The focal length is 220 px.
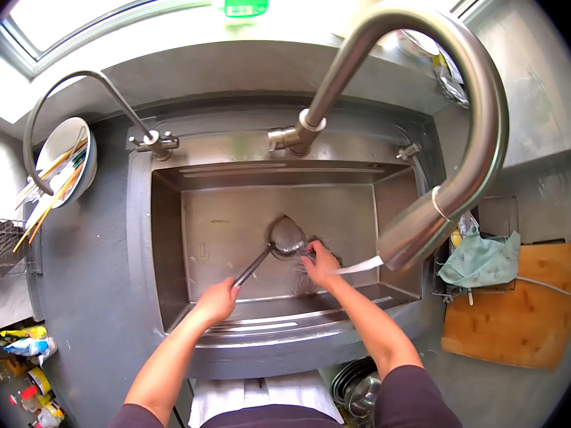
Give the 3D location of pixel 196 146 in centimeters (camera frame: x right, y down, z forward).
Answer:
(-19.8, -15.3, 45.1)

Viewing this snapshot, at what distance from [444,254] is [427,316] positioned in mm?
197

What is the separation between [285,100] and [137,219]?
1.310 ft

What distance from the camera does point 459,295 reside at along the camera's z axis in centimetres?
43.3

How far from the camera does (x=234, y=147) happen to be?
45.7cm

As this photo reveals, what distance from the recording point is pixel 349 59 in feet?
0.590

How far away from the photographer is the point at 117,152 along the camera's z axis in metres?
0.379

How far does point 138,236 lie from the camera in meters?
0.372

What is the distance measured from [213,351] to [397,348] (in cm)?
36.6

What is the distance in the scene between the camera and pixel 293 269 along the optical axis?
2.070 feet

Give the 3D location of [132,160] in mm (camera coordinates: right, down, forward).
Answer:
(-328, -119, 381)

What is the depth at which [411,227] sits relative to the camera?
0.504ft

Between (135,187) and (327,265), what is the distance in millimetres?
468

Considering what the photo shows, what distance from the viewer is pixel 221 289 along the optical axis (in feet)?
1.313

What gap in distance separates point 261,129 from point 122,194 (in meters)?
0.333

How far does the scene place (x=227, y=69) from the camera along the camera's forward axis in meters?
0.330

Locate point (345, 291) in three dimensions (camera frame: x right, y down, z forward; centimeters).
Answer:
(13.2, 16.6, 44.3)
